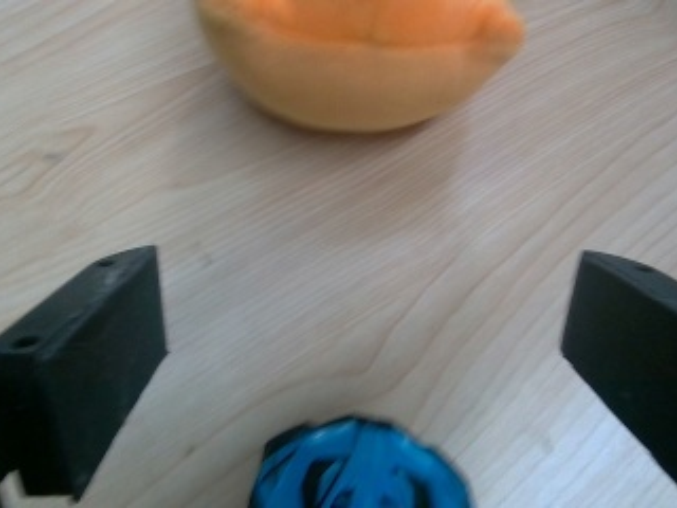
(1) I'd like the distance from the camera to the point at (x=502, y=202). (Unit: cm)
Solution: approx. 19.7 centimetres
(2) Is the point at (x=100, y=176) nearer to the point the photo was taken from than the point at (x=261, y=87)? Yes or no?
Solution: no
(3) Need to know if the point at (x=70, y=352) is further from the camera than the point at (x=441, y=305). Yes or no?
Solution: no
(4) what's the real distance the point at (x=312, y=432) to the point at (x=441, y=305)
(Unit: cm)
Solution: approx. 6.8 centimetres
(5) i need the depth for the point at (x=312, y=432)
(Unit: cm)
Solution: approx. 14.5 centimetres
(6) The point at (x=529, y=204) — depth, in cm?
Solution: approx. 19.7 centimetres
